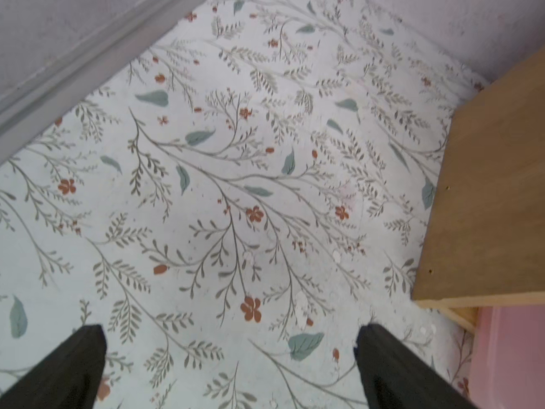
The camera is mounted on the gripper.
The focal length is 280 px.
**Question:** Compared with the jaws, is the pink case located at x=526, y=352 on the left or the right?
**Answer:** Right

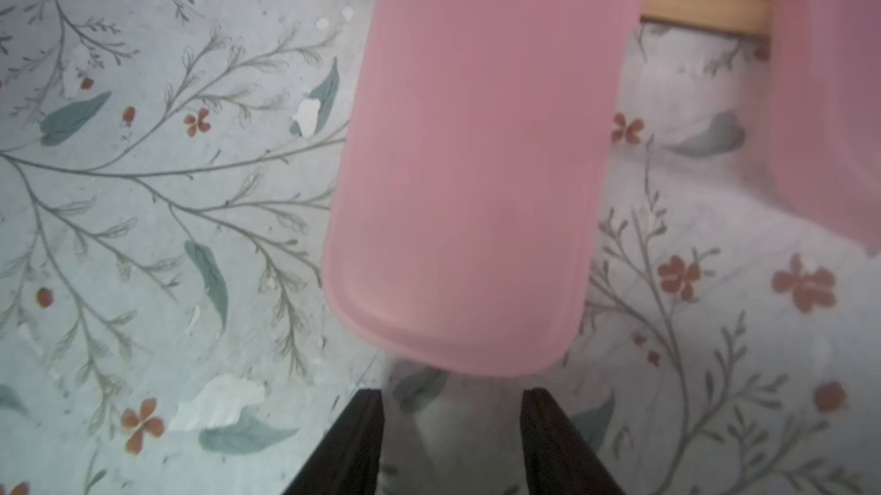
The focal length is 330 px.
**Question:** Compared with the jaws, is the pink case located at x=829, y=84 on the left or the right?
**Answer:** Right

